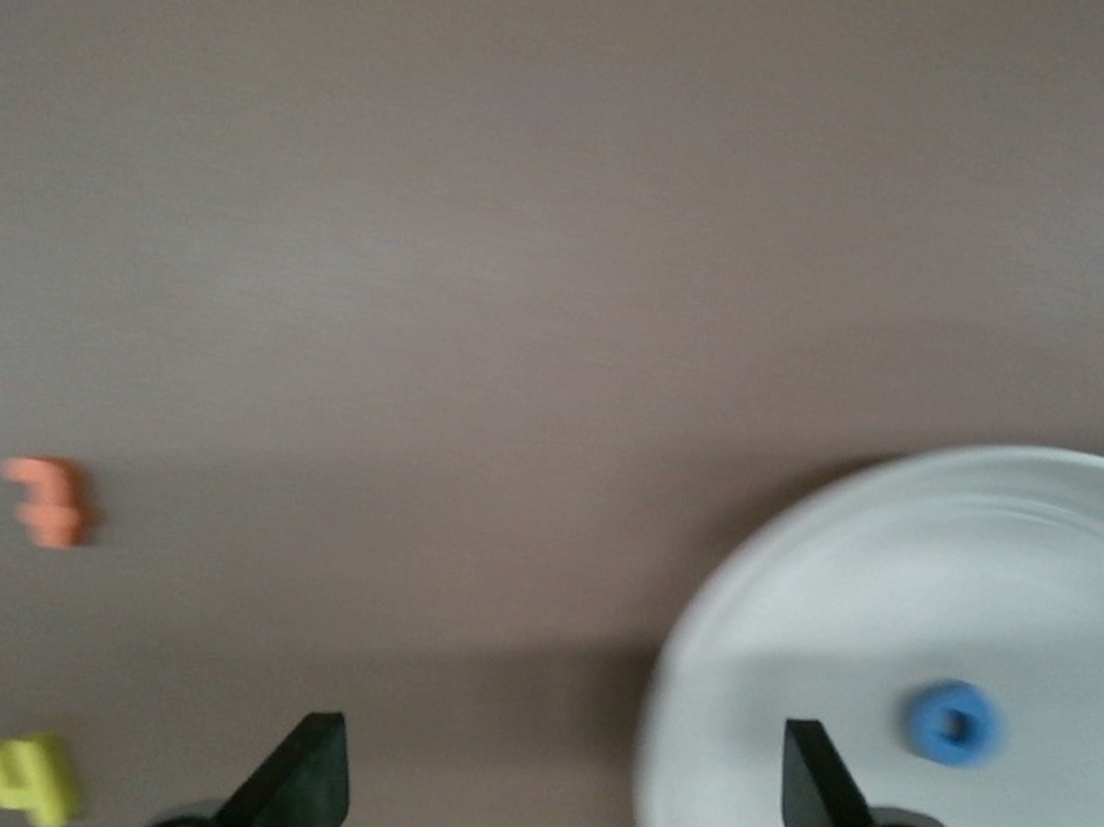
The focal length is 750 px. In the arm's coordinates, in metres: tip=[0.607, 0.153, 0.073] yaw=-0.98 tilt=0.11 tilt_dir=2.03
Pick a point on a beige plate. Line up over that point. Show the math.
Beige plate: pixel (1078, 558)
Spot straight below the gripper: (609, 626)
Offset right in the picture ≈ 0.138 m
Offset up in the picture ≈ 0.026 m
Picture right, in the arm's axes = (cos(yaw), sin(yaw)) = (cos(-0.98), sin(-0.98)) = (0.557, -0.830)
Picture up, in the arm's axes = (-sin(yaw), cos(yaw)) = (0.830, 0.557)
Move = offset right × picture right + offset up × picture up = 0.138 × (0.557, -0.830) + 0.026 × (0.830, 0.557) = (0.098, -0.100) m
Target = tip + move = (0.607, 0.153) + (0.098, -0.100) = (0.705, 0.053) m
Length of the move = √(0.098² + (-0.100)²) = 0.140 m
Lined up before moving (within 0.02 m)? 0.140 ≥ 0.02, so no
